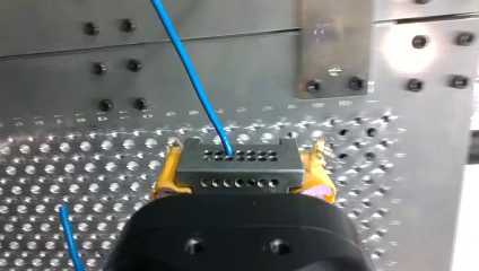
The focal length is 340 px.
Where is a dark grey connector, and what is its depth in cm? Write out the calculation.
Pixel: (236, 162)
Edge pixels: (177, 165), (302, 166)
Size in the image = √((302 − 177)² + (166 − 165)²) = 125 px
True size ≈ 4.4 cm
Depth = focal length × true size / size in the image = 340 × 4.4 / 125 = 12.0 cm
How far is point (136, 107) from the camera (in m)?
0.28
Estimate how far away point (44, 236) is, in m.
0.34
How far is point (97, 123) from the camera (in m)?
0.29
